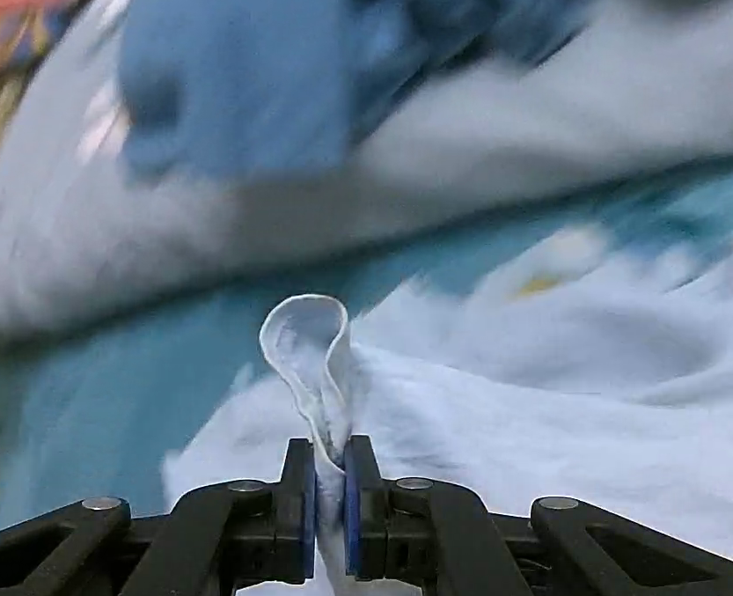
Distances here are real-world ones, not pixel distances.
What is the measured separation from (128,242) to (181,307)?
0.056m

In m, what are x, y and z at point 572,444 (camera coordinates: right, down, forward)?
(0.071, 0.050, 0.217)

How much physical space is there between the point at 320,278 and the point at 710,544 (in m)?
0.229

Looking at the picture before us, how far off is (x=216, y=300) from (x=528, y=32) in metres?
0.225

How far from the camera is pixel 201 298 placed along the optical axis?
38.1cm

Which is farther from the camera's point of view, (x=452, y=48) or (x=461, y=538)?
(x=452, y=48)

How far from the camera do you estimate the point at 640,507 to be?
20.4 cm

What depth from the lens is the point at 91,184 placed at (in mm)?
374

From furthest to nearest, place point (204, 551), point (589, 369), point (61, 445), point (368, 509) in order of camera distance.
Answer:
1. point (61, 445)
2. point (589, 369)
3. point (368, 509)
4. point (204, 551)

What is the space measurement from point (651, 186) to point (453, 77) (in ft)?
0.339

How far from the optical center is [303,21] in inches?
9.75

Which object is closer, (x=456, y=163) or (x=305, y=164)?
(x=305, y=164)

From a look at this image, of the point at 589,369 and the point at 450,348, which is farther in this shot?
the point at 450,348

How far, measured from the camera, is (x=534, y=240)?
0.970 feet

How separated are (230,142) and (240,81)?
25mm

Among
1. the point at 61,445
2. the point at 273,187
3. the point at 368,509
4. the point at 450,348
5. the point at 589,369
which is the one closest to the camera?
the point at 368,509

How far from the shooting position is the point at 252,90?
252 millimetres

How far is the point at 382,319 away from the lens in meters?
0.291

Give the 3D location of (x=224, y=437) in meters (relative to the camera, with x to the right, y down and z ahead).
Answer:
(-0.067, 0.066, 0.305)

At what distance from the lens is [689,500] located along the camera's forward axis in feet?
0.649

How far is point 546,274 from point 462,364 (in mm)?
56

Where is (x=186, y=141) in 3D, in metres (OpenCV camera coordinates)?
(-0.075, -0.066, 0.265)

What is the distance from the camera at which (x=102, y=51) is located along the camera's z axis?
0.522 meters
